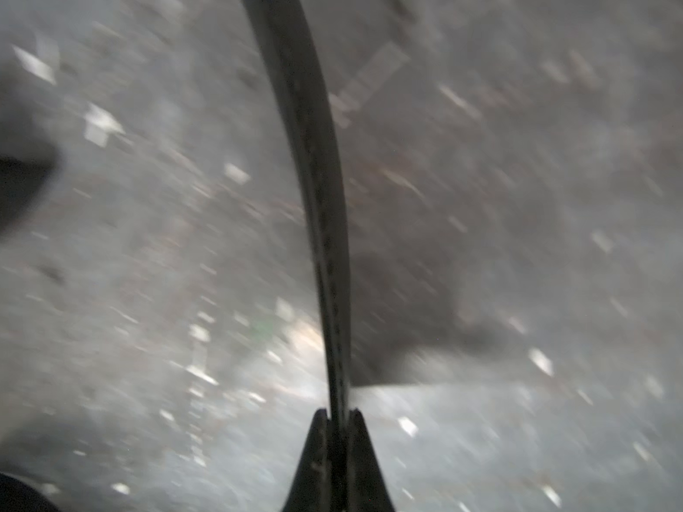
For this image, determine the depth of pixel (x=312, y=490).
2.3 in.

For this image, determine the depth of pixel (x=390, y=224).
3.4 in.

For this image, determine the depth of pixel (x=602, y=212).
3.0 in.

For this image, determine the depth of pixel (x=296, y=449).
4.8 in.

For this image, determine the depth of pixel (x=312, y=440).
2.8 in.

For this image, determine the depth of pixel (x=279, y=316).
4.1 in.

